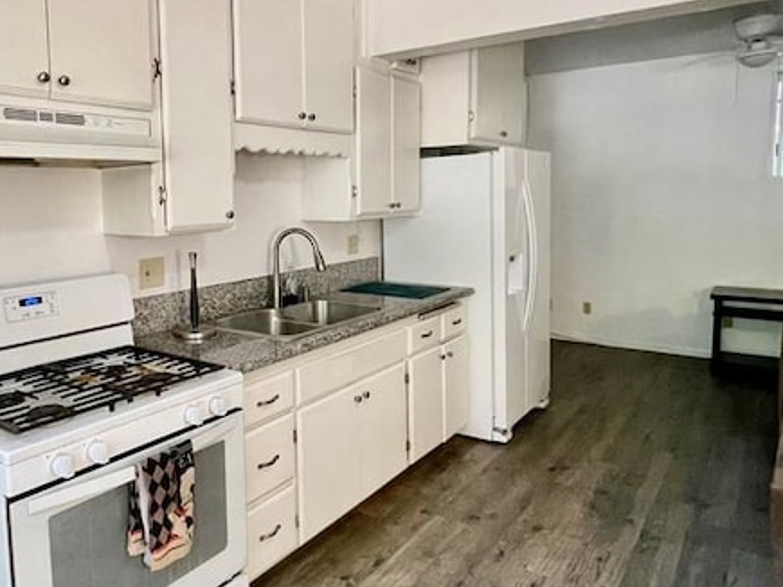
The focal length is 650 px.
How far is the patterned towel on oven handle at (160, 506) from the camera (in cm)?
174.9
